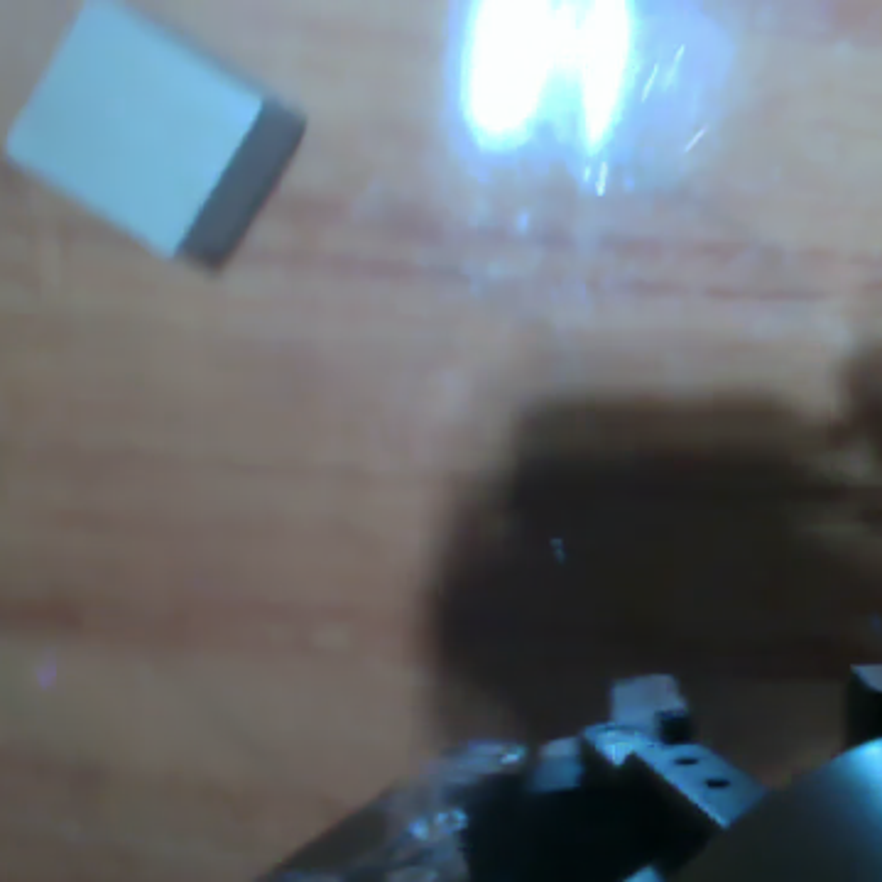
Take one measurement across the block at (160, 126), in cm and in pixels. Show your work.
Actual span ~ 5.8 cm
Edges: (105, 217), (203, 57)
Apparent span = sqrt((203 - 105)**2 + (217 - 57)**2) = 188 px
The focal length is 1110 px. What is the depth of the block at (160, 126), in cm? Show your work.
Distance = focal length * actual span / apparent span = 1110 * 5.8 / 188 = 34.2 cm
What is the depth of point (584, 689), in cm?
44.0
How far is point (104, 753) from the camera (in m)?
0.45
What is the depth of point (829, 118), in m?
0.40
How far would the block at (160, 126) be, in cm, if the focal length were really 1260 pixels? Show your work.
Distance = focal length * actual span / apparent span = 1260 * 5.8 / 188 = 38.9 cm
